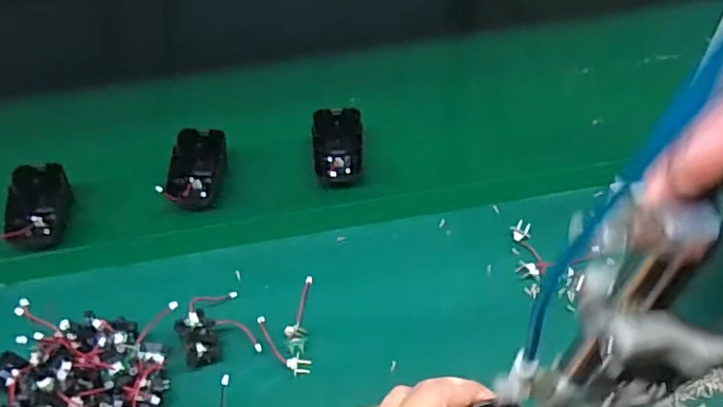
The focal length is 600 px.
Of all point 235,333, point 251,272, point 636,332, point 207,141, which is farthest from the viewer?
point 207,141

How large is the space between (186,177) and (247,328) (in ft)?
0.539

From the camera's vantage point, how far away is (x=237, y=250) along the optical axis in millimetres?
487

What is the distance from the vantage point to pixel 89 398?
0.384 m

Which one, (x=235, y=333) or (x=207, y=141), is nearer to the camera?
(x=235, y=333)

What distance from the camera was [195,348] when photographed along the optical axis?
415 mm

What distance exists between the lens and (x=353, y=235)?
0.489m

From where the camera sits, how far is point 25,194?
0.499m

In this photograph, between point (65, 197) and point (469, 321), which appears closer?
point (469, 321)

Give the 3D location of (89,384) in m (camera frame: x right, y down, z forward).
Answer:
(-0.176, 0.117, 0.387)

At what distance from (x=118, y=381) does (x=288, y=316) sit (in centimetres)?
12.0

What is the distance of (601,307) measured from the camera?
0.192 meters

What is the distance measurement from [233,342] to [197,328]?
0.090ft

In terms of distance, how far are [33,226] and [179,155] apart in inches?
5.14

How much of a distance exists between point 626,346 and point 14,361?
1.282 ft

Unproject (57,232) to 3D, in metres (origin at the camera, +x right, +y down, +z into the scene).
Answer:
(-0.254, 0.024, 0.500)

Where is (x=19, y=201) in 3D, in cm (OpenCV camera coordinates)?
(-28.3, -0.1, 49.6)

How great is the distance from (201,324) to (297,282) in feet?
0.259

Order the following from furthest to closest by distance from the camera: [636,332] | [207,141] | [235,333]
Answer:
[207,141] > [235,333] > [636,332]

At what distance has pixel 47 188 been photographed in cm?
49.6

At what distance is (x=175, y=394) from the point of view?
0.409m

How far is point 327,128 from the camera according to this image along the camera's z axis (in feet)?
1.737
